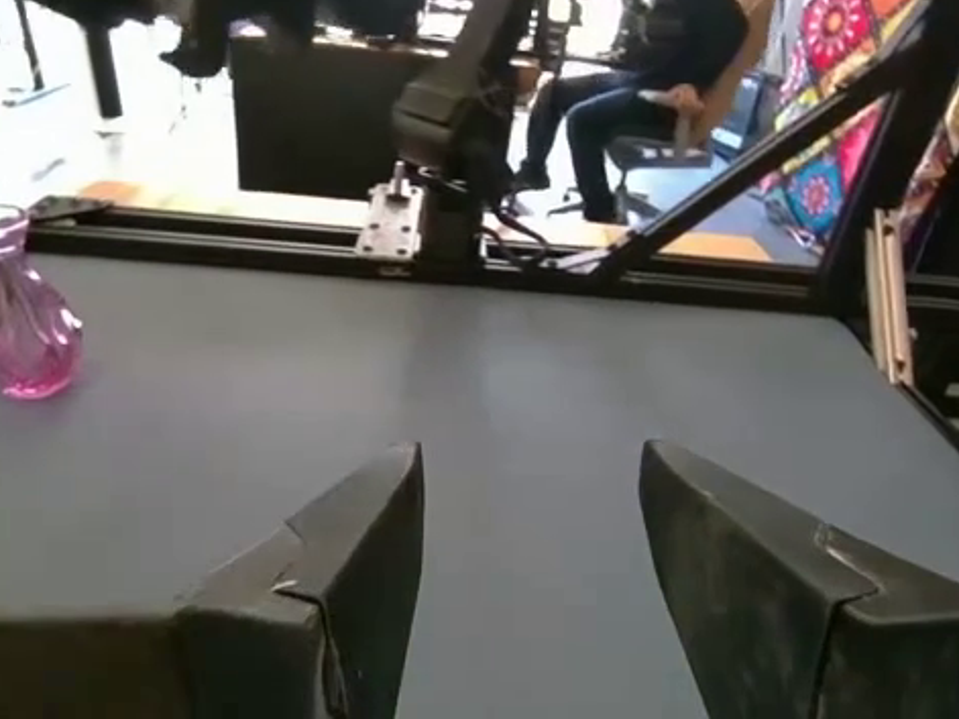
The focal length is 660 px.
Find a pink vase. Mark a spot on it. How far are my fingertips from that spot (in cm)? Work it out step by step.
Where the fingertips would meet: at (534, 474), depth ≈ 11.0 cm
Pink vase: at (21, 324), depth ≈ 37.7 cm
Ahead = object depth − fingertip depth = 37.7 − 11.0 = 26.7 cm
Right of the fingertips ≈ -27.1 cm
Down from the fingertips ≈ -3.9 cm
Straight-line distance = √(ahead² + right² + down²) = √(26.7² + (-27.1)² + (-3.9)²) = 38.2 cm
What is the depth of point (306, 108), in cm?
158.8
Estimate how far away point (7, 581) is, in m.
0.296
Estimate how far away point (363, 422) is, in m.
0.418
